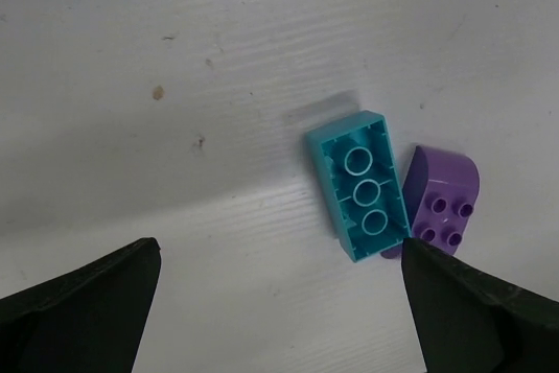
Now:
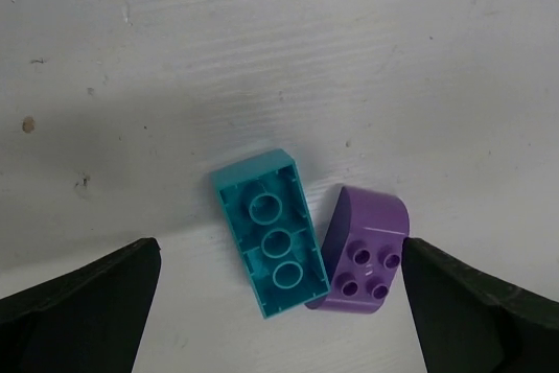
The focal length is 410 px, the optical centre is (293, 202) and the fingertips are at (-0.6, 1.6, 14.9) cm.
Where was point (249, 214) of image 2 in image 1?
[344, 166]
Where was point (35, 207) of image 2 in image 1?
[159, 165]
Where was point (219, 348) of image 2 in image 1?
[310, 294]
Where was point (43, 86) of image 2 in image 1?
[171, 59]
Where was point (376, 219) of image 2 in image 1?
[449, 174]
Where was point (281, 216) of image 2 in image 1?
[371, 168]
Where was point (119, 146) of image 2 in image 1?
[230, 110]
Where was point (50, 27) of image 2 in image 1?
[179, 8]
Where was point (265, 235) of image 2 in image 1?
[357, 185]
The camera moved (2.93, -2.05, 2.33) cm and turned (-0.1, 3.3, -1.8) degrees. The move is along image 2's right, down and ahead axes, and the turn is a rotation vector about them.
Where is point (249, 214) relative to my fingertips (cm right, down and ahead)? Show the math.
Match in image 1: (344, 166)
Lens distortion: small
Without the rotation = (344, 166) rotated by (0.1, -3.3, 1.8) degrees = (321, 167)
Disparity in x = 321 - 249 = 72 px
Pixels from centre = 321 - 293 = 28 px
Depth = (focal length × move right - pixels from centre × move ahead) / disparity = (410 × 2.93 - 28 × 2.33) / 72 = (1201.3 - 65.24) / 72 = 1136.06 / 72 = 15.8 cm
Right of the camera = (x - centre x) × depth / focal length = (249 - 293) × 15.8 / 410 = -1.7 cm
Down from the camera = (y - centre y) × depth / focal length = (214 - 202) × 15.8 / 410 = 0.5 cm
From the fingertips = (right, down, depth) - fingertips = (-1.7, 0.5, 15.8) - (-0.6, 1.6, 14.9) = (-1.1, -1.1, 0.9) cm
Between the fingers? maybe
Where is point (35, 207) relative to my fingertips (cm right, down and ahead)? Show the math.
Match in image 1: (159, 165)
Lens distortion: small
Without the rotation = (159, 165) rotated by (0.1, -3.3, 1.8) degrees = (134, 159)
Disparity in x = 134 - 35 = 99 px
Pixels from centre = 134 - 293 = -159 px
Depth = (focal length × move right - pixels from centre × move ahead) / disparity = (410 × 2.93 - (-159) × 2.33) / 99 = (1201.3 - (-370.47)) / 99 = 1571.77 / 99 = 15.9 cm
Right of the camera = (x - centre x) × depth / focal length = (35 - 293) × 15.9 / 410 = -10.0 cm
Down from the camera = (y - centre y) × depth / focal length = (207 - 202) × 15.9 / 410 = 0.2 cm
From the fingertips = (right, down, depth) - fingertips = (-10.0, 0.2, 15.9) - (-0.6, 1.6, 14.9) = (-9.4, -1.4, 1.0) cm
Between the fingers? no
